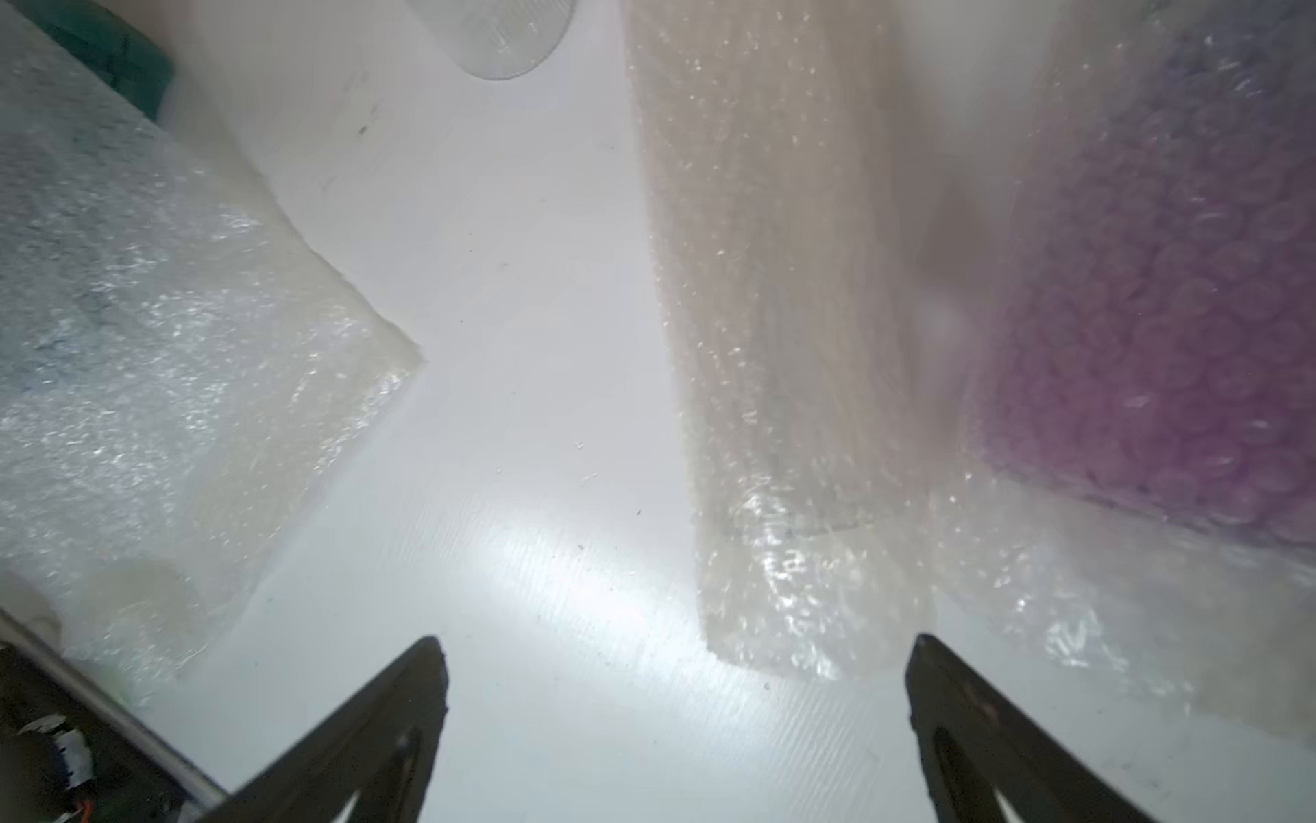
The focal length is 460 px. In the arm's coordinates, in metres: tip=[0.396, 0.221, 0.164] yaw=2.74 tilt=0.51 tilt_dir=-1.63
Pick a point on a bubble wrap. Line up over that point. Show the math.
Bubble wrap: at (199, 361)
Going straight down, the gripper lands at: (719, 515)
Error right in the image ≈ -0.344 m
Error up in the image ≈ 0.080 m
Image right, in the arm's axes = (cos(yaw), sin(yaw)) = (cos(2.74), sin(2.74)) = (-0.920, 0.391)
Image up, in the arm's axes = (-sin(yaw), cos(yaw)) = (-0.391, -0.920)
Move = error right × image right + error up × image up = -0.344 × (-0.920, 0.391) + 0.080 × (-0.391, -0.920) = (0.285, -0.208) m
New position = tip + move = (0.396, 0.221) + (0.285, -0.208) = (0.681, 0.013) m
Distance to move = √(0.285² + (-0.208)²) = 0.353 m
Already lined up (within 0.02 m)? 0.353 ≥ 0.02, so no
